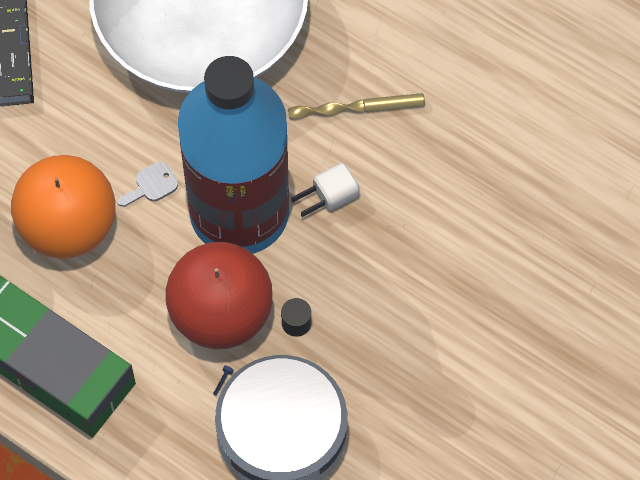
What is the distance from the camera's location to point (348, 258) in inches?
56.92

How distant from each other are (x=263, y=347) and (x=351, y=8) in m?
0.27

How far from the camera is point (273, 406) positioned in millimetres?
1365

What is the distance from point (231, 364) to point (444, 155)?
21.2 cm

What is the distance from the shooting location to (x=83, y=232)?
1401 mm

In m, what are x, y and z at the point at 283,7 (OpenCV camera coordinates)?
(-0.026, -0.164, 1.507)

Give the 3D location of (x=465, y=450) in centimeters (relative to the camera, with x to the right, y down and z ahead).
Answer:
(9.5, 13.7, 139.0)

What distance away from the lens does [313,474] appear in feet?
4.45

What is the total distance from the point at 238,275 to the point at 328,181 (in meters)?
0.11

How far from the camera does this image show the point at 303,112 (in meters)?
1.48

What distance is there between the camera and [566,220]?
145.8 centimetres

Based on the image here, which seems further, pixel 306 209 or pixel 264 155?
pixel 306 209

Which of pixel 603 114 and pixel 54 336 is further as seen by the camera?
pixel 603 114

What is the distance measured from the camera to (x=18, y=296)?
139.4 centimetres

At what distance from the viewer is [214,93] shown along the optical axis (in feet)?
4.21

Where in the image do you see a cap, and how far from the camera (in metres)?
(296, 317), 1.407 metres

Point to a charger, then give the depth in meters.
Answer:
[331, 189], 1.445 meters

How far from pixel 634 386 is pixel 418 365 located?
0.14m
